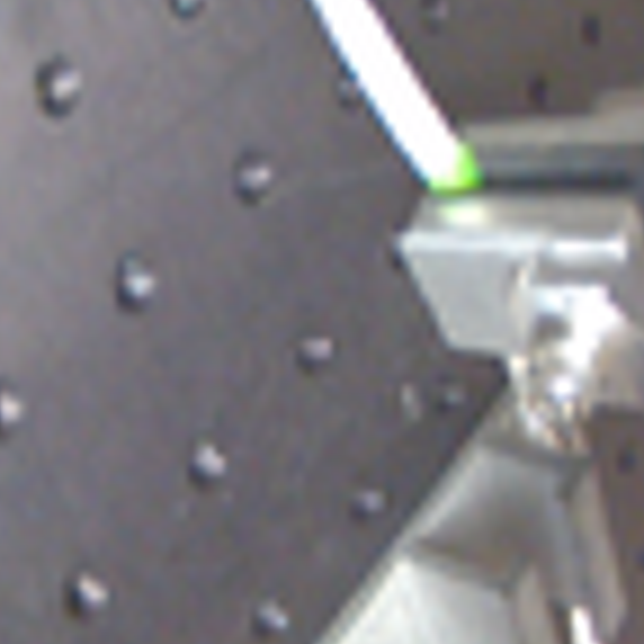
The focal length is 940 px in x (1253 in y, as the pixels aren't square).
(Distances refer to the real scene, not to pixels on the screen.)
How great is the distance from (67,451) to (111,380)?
0.010m

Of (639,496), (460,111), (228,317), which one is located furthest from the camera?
(639,496)

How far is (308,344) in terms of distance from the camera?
159 millimetres

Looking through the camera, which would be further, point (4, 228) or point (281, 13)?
point (281, 13)

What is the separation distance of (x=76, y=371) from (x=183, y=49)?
4.0 cm

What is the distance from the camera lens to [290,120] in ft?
0.499

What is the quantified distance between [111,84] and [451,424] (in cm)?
8.4

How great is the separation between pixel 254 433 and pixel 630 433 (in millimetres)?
114

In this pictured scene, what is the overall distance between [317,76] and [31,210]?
5.4 cm

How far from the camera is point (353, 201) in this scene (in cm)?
16.2

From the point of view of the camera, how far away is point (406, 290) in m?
0.171

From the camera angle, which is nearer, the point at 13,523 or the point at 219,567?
the point at 13,523

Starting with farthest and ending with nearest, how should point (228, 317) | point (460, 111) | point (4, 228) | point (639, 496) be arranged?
point (639, 496) > point (460, 111) > point (228, 317) > point (4, 228)

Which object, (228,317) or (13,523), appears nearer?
(13,523)

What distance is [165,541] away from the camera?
0.460 feet

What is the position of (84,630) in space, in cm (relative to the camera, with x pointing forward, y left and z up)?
(13.2, 3.4, -3.4)

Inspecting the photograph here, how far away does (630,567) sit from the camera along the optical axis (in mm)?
227

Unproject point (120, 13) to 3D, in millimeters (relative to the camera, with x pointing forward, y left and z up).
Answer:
(131, 29, 34)

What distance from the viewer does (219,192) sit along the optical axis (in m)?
0.144

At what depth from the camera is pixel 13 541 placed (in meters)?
0.124

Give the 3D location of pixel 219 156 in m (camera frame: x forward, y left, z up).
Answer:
(0.144, 0.016, 0.019)

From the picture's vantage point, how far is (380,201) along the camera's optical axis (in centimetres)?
16.6

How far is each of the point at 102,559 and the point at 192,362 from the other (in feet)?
0.086
